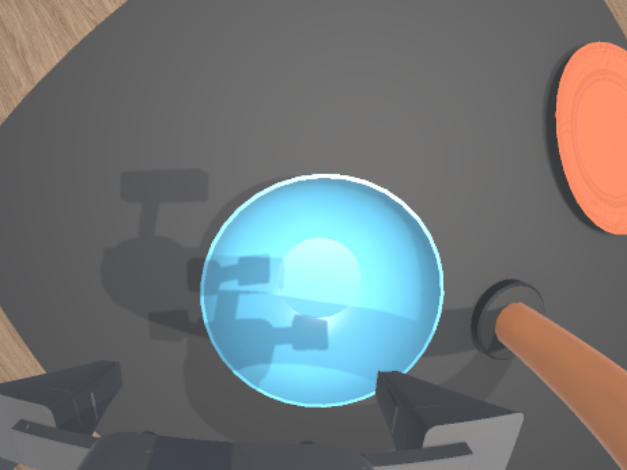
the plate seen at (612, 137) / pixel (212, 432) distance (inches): 23.7
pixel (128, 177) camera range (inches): 13.8
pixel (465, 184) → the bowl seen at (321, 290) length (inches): 7.1
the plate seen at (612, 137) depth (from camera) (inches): 14.3
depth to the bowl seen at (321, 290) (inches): 14.6
